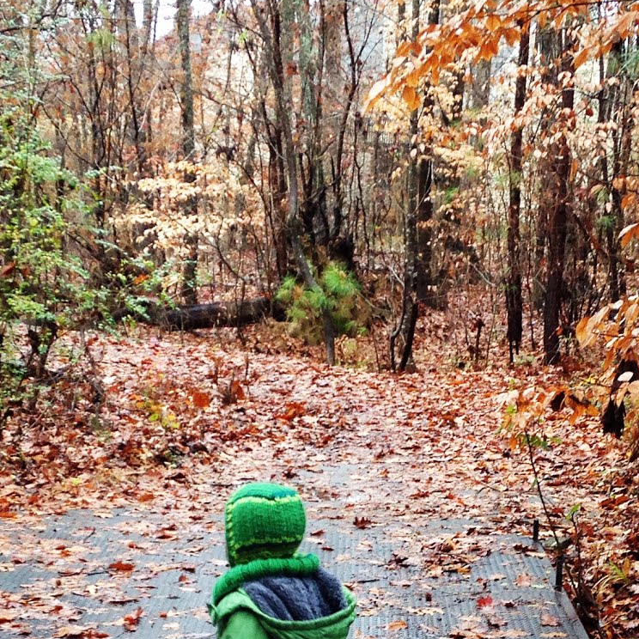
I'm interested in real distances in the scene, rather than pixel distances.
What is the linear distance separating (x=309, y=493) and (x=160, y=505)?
4.27ft

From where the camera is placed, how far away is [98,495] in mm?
8841

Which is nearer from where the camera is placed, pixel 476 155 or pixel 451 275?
pixel 476 155

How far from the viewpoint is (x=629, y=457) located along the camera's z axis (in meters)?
8.98

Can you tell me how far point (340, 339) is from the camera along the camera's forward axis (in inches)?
742

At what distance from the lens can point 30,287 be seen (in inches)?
385

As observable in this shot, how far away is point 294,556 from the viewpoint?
124 inches

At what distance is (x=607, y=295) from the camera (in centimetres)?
1387

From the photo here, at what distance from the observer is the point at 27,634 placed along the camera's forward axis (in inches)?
221

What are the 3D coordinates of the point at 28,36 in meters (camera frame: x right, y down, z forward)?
(-3.04, -2.97, 10.94)

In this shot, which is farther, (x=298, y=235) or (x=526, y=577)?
(x=298, y=235)

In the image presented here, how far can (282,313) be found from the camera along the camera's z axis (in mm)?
19847

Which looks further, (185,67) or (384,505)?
(185,67)

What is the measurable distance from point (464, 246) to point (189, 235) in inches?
223

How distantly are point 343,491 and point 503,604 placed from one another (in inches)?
122

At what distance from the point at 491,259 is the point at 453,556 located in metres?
14.6

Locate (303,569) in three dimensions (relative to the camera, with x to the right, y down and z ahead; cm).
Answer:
(-5, 77, 312)

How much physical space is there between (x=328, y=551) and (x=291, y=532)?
4.10 m

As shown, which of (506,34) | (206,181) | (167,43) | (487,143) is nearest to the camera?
(506,34)

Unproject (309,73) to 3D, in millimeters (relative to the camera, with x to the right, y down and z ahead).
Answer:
(-155, -4404, 18309)

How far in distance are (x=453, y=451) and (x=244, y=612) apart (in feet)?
26.0

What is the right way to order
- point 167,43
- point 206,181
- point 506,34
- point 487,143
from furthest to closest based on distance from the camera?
point 167,43, point 206,181, point 487,143, point 506,34

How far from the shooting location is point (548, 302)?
15114mm
